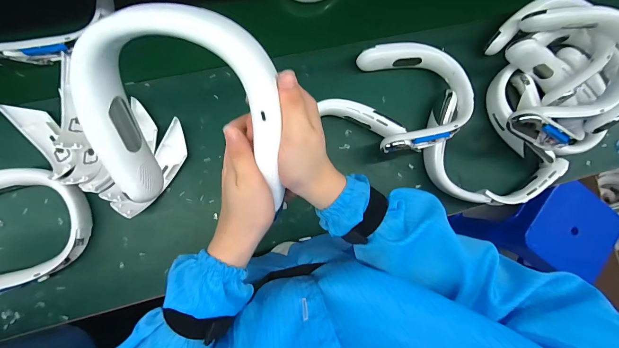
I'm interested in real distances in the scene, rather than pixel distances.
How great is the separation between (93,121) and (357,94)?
473 millimetres

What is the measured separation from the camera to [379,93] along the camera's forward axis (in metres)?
0.612

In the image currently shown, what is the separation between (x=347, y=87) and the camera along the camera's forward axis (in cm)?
61.9

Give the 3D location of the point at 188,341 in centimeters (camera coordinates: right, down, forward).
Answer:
(-10.4, 14.5, 25.8)

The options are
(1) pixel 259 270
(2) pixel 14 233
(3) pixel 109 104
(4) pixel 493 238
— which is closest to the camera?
(3) pixel 109 104

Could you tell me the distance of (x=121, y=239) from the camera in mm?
531

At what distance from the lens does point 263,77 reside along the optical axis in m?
0.239

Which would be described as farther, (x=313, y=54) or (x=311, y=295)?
(x=313, y=54)

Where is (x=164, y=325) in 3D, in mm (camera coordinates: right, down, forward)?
(-128, 133, 263)

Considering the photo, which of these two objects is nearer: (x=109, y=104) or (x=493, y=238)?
(x=109, y=104)

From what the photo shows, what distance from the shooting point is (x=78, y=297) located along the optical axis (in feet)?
1.703

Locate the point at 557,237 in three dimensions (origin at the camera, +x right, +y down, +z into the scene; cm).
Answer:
(82.2, 21.0, 99.2)

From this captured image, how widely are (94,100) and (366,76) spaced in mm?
480

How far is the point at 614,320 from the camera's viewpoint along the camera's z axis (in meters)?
0.237

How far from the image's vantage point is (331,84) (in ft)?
2.021

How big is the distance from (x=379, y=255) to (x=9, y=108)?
657 mm

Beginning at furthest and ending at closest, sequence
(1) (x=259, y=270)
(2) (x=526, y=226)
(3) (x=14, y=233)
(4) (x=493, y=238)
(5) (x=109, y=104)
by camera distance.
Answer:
1. (4) (x=493, y=238)
2. (2) (x=526, y=226)
3. (3) (x=14, y=233)
4. (1) (x=259, y=270)
5. (5) (x=109, y=104)

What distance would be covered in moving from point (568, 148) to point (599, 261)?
73.1 cm

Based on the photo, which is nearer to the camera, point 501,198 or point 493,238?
point 501,198

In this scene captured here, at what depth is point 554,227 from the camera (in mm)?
990

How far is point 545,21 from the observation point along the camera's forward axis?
0.562 meters

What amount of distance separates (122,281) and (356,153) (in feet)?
1.606

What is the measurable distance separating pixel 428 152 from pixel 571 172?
15.26 inches
